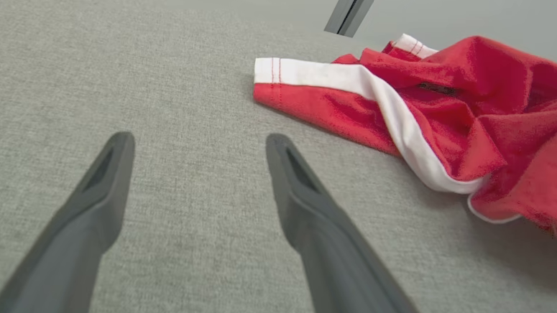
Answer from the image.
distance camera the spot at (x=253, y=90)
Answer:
24.7 centimetres.
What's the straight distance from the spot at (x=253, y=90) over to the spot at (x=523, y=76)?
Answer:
16.8 centimetres.
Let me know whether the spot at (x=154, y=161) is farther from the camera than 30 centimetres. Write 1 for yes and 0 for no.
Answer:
0
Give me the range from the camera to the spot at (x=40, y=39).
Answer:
21.0 centimetres.
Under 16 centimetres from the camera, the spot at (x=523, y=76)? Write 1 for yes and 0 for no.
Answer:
0
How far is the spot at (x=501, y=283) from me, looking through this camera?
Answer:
20.5 centimetres.
